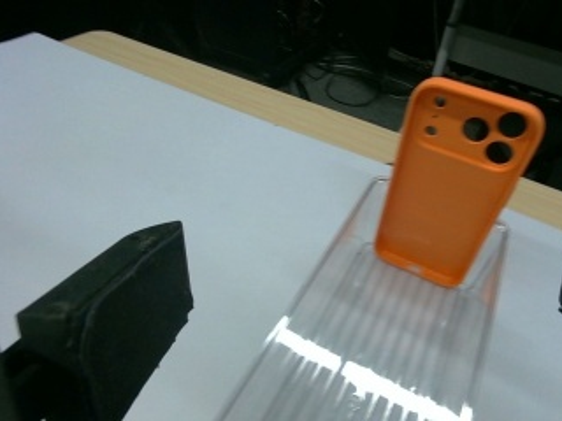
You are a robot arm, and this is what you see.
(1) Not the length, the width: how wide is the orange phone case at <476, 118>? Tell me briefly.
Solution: In reality, the orange phone case at <476, 118> is 7.4 cm wide.
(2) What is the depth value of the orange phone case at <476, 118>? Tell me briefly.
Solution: The orange phone case at <476, 118> has a depth from the camera of 23.3 cm.
